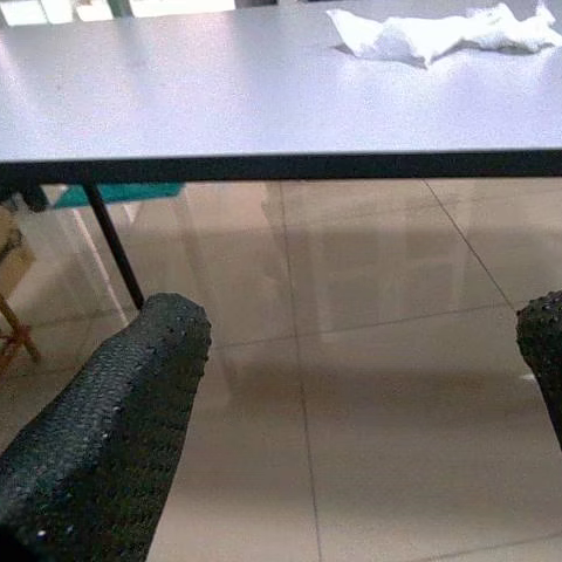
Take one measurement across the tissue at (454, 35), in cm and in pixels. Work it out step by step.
True span: about 19.7 cm
Edge pixels: (342, 41), (557, 31)
Apparent span = sqrt((557 - 342)^2 + (41 - 31)^2) = 215 px
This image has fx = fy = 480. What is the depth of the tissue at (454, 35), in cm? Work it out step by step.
Distance = focal length * true span / apparent span = 480 * 19.7 / 215 = 44.0 cm
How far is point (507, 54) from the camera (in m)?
0.41
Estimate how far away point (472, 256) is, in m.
1.26
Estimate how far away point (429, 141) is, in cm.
27.7
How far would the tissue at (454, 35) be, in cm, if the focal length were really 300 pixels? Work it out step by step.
Distance = focal length * true span / apparent span = 300 * 19.7 / 215 = 27.5 cm
